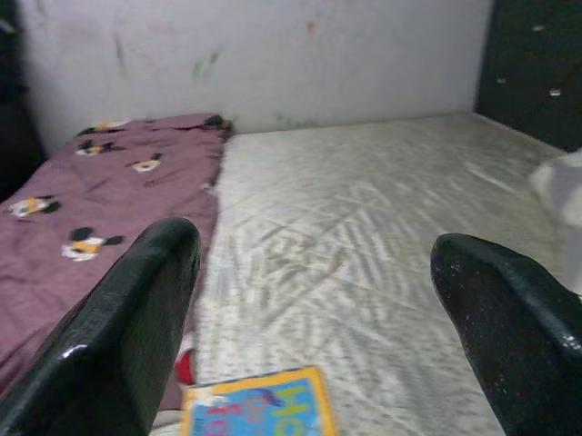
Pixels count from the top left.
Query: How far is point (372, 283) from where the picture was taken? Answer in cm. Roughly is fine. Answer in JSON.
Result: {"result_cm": 68}
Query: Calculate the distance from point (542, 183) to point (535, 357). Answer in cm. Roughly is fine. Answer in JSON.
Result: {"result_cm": 99}
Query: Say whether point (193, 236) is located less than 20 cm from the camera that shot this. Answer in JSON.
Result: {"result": true}
